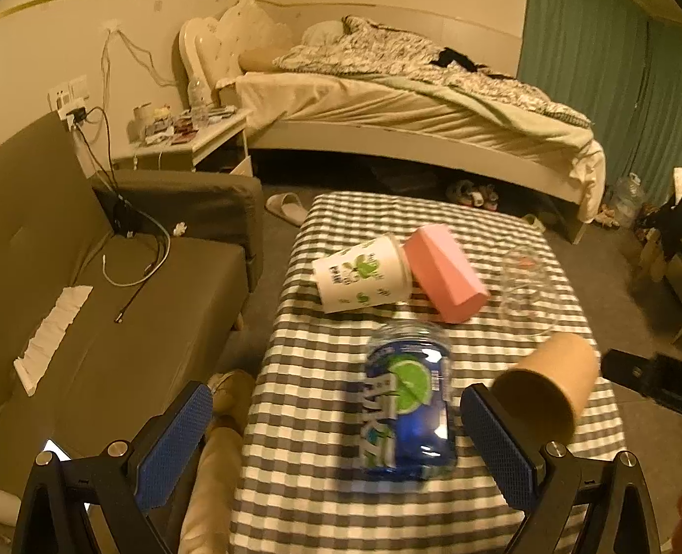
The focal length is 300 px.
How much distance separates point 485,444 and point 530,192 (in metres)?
2.02

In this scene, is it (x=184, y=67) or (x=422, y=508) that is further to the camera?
(x=184, y=67)

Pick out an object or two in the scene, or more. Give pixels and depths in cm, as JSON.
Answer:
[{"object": "lime label", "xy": [408, 405], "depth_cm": 17.5}, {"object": "grey sofa", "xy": [76, 282], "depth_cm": 58.5}, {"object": "pink faceted cup", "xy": [445, 272], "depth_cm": 28.7}, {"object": "checked table", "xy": [327, 528], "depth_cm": 16.1}, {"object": "bed", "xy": [396, 100], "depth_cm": 112.5}, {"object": "nightstand", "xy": [189, 139], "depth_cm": 83.5}]

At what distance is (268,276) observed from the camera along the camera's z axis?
1055 millimetres

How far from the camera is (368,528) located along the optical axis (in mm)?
162

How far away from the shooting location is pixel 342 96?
3.768ft

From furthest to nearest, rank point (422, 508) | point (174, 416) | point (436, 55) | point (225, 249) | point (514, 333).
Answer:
point (436, 55)
point (225, 249)
point (514, 333)
point (422, 508)
point (174, 416)

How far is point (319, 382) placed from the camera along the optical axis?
24.9 cm

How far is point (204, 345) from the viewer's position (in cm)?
56.6

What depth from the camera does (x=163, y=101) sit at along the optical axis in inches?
40.14

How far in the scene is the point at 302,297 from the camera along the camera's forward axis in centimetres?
31.6

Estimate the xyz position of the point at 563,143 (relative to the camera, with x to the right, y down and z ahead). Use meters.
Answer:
(1.022, -0.637, 1.019)

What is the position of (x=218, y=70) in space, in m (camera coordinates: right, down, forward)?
(-0.589, -1.031, 1.148)

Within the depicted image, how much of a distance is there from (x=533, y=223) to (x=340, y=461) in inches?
64.94

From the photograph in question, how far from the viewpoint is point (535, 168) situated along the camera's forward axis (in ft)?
3.81

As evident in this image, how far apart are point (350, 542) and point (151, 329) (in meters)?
0.54

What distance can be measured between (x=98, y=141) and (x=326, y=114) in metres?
0.94

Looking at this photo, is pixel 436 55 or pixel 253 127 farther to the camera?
pixel 436 55
